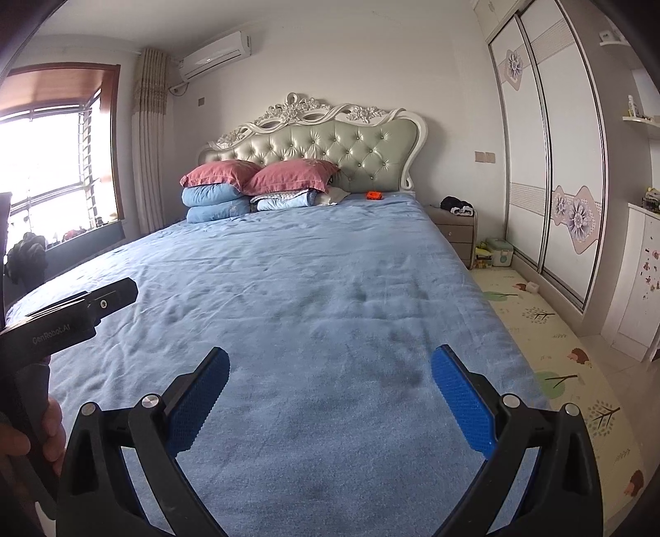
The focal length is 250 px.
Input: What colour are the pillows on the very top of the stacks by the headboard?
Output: Dusty red
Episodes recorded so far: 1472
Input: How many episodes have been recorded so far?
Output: 1472 episodes
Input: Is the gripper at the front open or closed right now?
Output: Open
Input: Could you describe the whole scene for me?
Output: This is a bright bedroom with a large bed in front of an ornate tufted headboard, with pillows and folded bedding stacked near it. There is a window with a curtain on the left, an air conditioner high on the wall, and a wardrobe with sliding doors on the right. Black gripper fingers with blue pads reach in from the bottom of the view, and part of a hand shows at the left edge.
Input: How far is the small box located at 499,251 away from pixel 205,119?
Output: The distance separating the small box located at 499,251 and pixel 205,119 is roughly 3.01 m.
